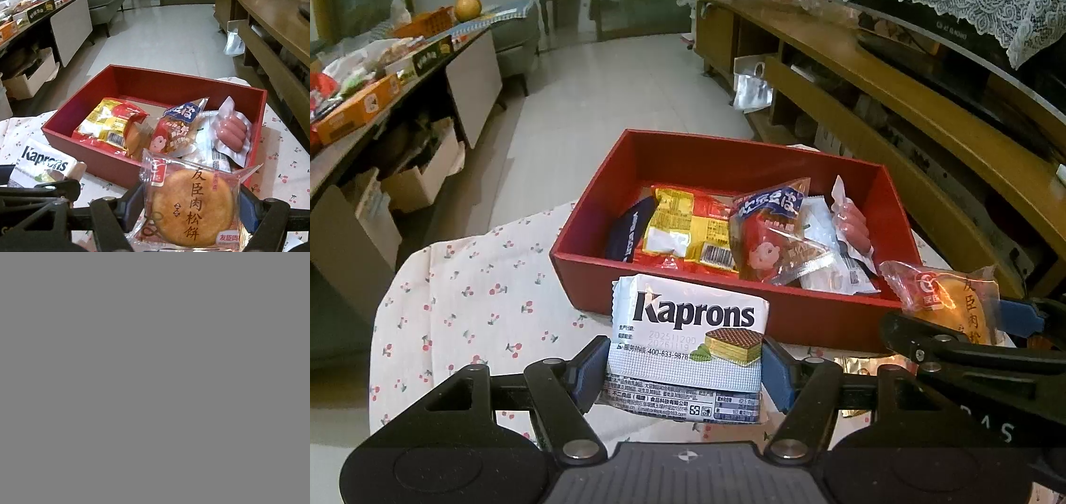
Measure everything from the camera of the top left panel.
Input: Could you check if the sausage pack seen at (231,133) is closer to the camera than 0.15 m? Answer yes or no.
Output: no
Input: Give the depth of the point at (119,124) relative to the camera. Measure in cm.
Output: Its depth is about 29.3 cm.
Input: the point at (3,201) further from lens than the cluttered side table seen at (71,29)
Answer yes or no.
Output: no
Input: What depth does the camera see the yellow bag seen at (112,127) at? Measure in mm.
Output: Looks like 292 mm.
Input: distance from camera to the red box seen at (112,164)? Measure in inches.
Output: I'd say 10.5 in.
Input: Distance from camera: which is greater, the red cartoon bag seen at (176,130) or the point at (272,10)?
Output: My answer is the point at (272,10).
